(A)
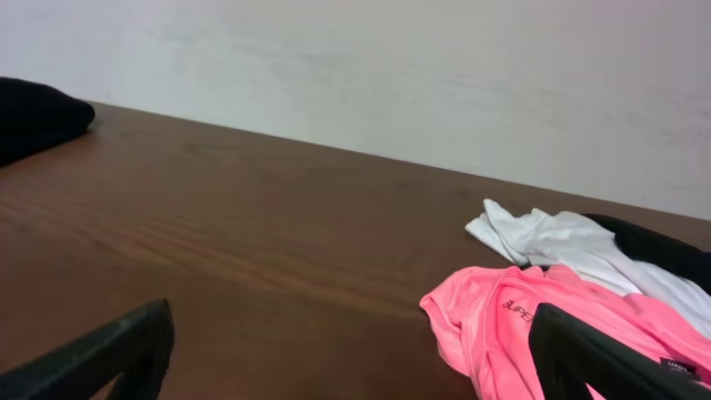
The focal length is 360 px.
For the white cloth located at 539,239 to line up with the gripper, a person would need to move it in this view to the left.
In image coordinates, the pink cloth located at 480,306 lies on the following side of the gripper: right.
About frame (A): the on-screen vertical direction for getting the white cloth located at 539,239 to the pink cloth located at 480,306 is down
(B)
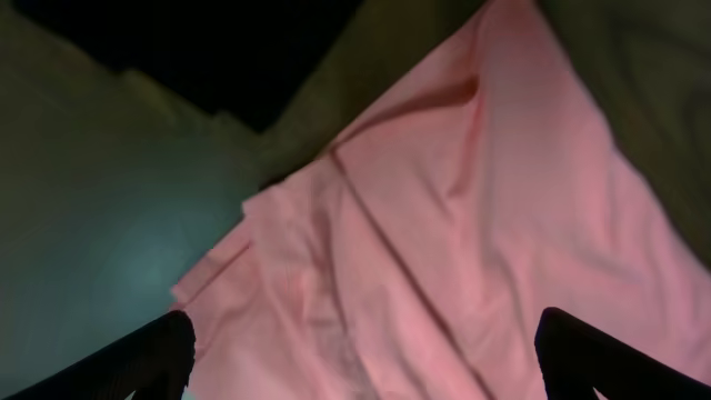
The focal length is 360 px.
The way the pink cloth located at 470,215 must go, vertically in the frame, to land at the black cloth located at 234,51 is up.
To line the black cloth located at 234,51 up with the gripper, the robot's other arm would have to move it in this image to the right.
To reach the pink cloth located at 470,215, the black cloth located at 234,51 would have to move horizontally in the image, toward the right.
